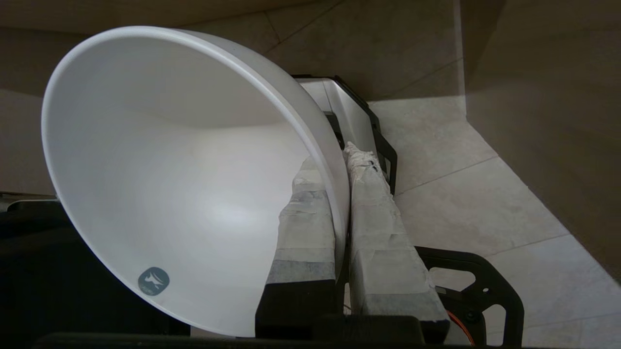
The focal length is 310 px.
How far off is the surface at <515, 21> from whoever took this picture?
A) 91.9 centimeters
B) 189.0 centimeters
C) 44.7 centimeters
C) 44.7 centimeters
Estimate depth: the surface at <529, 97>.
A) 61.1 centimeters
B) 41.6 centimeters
B) 41.6 centimeters
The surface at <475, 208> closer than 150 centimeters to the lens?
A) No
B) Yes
B) Yes
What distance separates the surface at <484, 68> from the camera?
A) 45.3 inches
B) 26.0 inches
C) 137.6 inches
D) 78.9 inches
B) 26.0 inches
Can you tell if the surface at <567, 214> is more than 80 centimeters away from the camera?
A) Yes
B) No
B) No
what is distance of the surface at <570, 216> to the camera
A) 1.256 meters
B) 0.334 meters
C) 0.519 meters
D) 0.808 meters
B) 0.334 meters
